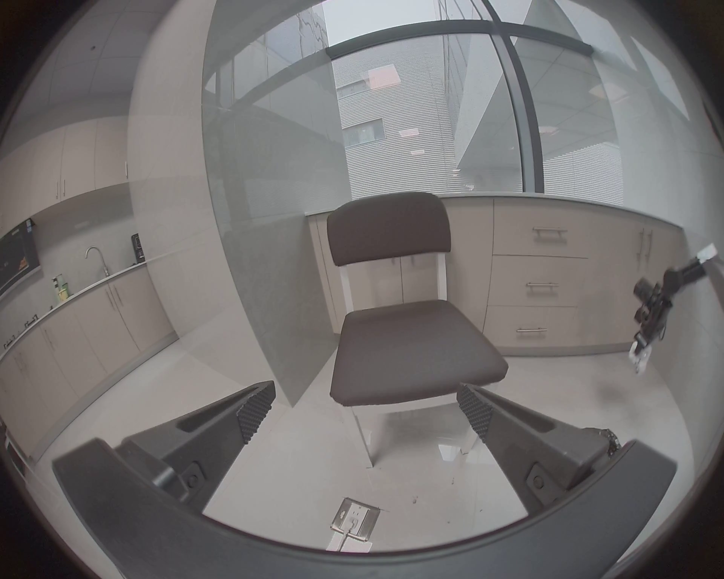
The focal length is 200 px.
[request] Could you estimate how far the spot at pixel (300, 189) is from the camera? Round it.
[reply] 80 cm
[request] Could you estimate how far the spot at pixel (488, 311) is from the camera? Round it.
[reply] 77 cm
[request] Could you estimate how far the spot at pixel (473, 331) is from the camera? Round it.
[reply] 45 cm
